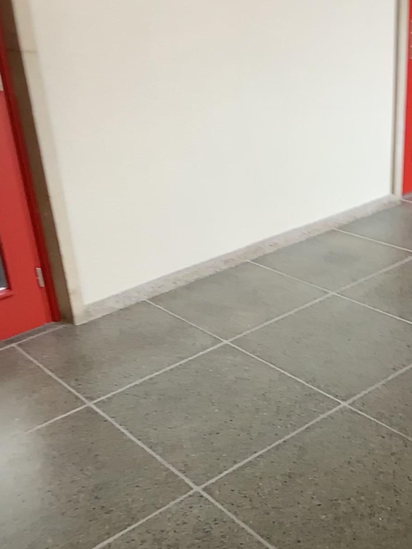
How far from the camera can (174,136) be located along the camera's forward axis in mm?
3536

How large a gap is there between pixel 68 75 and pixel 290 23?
4.23ft

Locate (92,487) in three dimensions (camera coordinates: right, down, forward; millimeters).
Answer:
(-363, 680, 2302)

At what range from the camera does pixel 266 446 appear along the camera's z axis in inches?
95.3

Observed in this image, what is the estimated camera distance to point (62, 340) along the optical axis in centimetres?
325

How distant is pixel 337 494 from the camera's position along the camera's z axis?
7.12 feet

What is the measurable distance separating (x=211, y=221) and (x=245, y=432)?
1.57 metres

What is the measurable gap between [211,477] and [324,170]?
240cm

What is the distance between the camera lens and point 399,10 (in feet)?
14.1

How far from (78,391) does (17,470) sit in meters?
0.49

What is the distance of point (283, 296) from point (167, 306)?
562 mm

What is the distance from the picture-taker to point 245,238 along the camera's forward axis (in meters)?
4.00

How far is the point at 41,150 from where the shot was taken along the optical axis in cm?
313

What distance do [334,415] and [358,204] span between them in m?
2.18

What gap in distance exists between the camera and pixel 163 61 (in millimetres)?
3389

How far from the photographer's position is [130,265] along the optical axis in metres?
3.56

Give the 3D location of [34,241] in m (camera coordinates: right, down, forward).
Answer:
(-0.77, -0.14, 3.30)

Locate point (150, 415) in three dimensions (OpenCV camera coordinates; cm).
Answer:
(-20, 52, 265)
